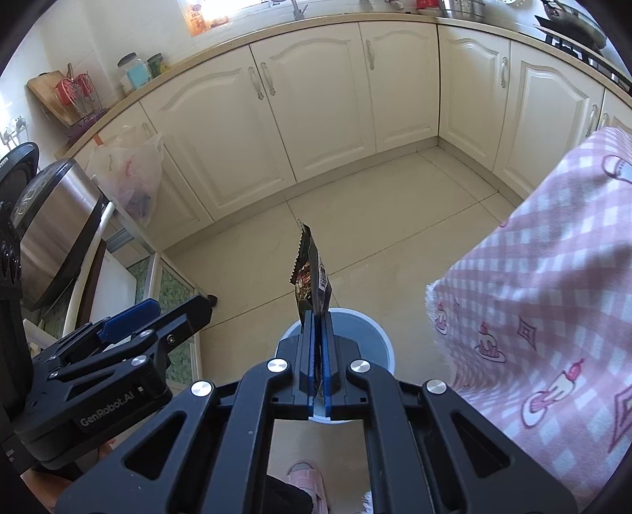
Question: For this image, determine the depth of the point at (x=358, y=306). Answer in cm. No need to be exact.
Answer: Around 79cm.

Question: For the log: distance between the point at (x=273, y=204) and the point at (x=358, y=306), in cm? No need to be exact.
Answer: I get 66cm.

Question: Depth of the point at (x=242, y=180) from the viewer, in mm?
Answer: Depth: 991mm.

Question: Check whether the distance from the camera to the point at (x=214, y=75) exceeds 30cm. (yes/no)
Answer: yes

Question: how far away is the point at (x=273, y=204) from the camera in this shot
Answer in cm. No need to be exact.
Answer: It's 115cm away.

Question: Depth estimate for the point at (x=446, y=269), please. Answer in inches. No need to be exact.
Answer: 31in, roughly.

